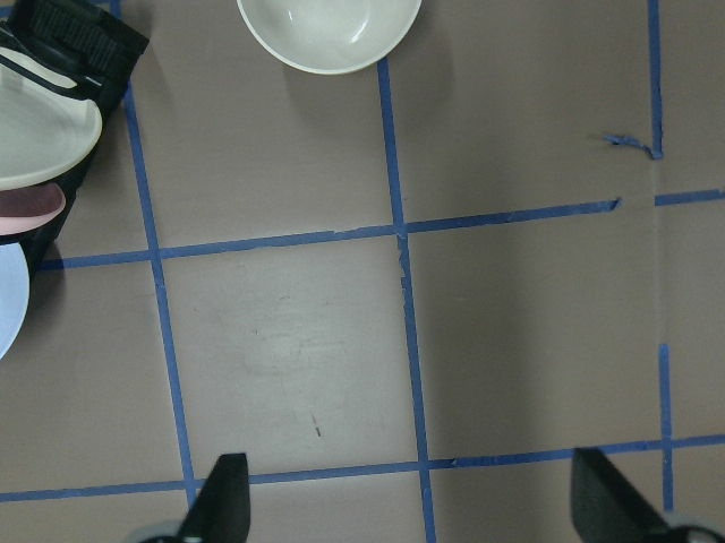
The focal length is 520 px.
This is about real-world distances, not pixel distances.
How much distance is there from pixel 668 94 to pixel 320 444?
483mm

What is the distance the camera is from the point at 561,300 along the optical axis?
0.518m

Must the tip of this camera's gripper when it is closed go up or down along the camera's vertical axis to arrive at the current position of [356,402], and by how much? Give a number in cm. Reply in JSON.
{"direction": "down", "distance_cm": 7.5}

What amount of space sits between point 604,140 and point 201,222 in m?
0.397

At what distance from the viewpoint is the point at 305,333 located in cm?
52.4

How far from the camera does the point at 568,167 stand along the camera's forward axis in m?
0.504

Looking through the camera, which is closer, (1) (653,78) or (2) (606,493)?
(2) (606,493)

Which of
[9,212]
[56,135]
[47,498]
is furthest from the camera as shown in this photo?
[47,498]

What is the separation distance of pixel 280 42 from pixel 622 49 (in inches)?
12.53

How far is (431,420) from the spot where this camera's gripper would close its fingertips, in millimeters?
388

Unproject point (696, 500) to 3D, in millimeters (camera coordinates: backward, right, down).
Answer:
(-542, 342, 240)

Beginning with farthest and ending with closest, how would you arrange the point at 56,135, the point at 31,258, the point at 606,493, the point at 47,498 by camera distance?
the point at 47,498
the point at 31,258
the point at 56,135
the point at 606,493

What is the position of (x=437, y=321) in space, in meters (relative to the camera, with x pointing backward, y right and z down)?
(-0.522, 0.070, 0.051)

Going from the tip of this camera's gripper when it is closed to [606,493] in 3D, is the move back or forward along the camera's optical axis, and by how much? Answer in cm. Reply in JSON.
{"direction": "back", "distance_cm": 3.8}

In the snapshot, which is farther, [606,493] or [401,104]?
[401,104]

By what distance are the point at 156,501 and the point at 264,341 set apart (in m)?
0.207

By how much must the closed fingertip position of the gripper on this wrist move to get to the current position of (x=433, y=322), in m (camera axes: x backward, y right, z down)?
(-0.362, 0.054, -0.006)

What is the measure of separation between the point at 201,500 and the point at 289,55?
41.4 centimetres

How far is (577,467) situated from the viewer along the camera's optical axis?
0.140m

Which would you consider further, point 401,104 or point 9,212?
point 401,104

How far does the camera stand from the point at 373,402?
532 millimetres

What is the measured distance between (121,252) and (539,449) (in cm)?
46.5

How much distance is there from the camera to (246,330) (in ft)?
1.720

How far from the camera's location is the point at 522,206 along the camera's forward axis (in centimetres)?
50.9

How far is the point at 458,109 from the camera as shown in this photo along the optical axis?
0.499 meters

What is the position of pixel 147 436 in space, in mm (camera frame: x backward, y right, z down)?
(-537, -225, 170)

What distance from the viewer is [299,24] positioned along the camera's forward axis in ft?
1.587
